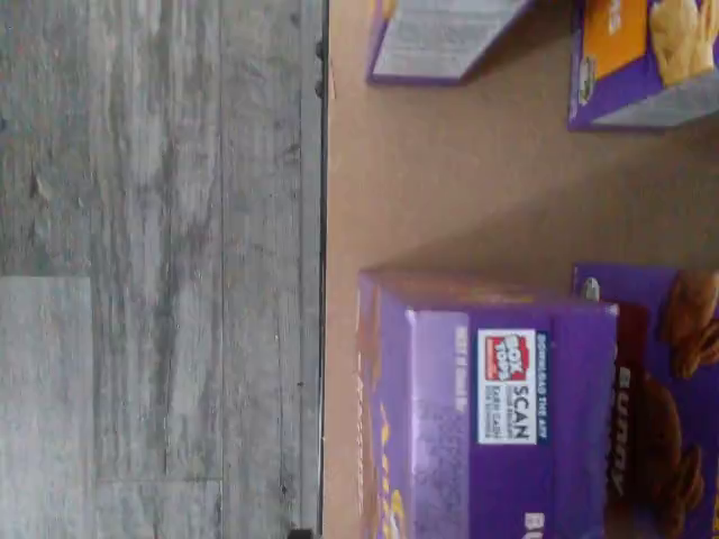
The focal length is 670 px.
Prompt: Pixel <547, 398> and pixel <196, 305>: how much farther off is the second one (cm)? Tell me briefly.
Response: Looks like 26.1 cm.

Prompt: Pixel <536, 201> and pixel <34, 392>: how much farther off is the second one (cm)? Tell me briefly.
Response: Looks like 5.6 cm.

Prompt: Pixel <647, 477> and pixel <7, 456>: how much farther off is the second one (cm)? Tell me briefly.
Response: Looks like 14.5 cm.

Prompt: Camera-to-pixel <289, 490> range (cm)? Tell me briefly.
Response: That's 41.9 cm.

